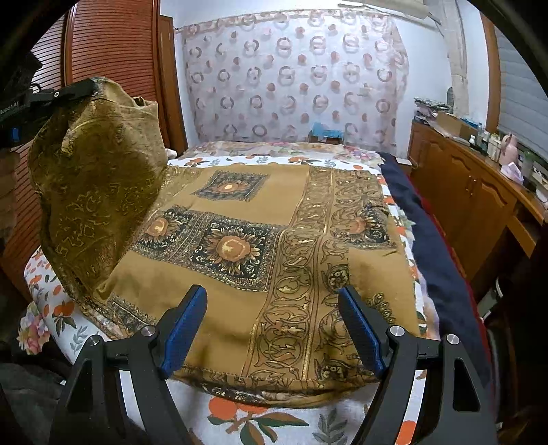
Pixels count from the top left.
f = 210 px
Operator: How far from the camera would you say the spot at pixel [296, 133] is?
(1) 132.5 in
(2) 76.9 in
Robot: 2
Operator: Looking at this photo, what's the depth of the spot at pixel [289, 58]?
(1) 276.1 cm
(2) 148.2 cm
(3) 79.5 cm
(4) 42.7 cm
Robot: 2
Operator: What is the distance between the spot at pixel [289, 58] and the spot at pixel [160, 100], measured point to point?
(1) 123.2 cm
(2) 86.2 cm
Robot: 1
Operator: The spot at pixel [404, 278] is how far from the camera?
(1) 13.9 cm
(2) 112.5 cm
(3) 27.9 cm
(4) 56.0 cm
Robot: 1
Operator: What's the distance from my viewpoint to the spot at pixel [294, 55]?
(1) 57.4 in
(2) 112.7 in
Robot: 1
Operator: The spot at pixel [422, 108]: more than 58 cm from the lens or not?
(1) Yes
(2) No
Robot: 1
